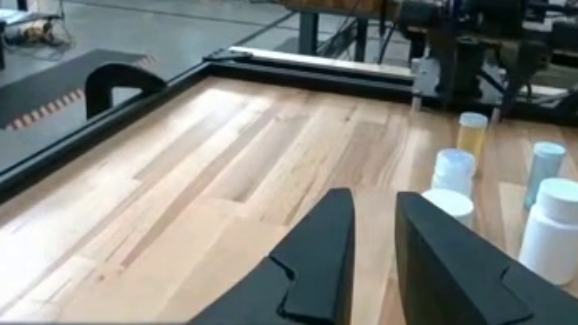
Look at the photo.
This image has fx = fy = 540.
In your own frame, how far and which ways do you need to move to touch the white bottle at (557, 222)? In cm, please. 15.9 centimetres right, 15.0 centimetres down and 25.8 centimetres forward to get there.
